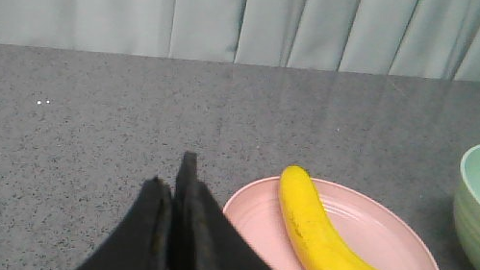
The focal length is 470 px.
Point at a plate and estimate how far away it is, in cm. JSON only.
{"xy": [372, 230], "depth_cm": 47.9}
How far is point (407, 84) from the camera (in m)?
0.828
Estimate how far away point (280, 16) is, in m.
0.783
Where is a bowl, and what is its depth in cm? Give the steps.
Location: (470, 195)
Edge pixels: (469, 149), (469, 260)
Apparent span = 260 - 149 = 111 px
Physical span ≈ 10.3 cm
Distance from the camera = focal length * physical span / apparent span = 470 * 10.3 / 111 = 43.6 cm
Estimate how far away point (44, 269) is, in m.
0.407
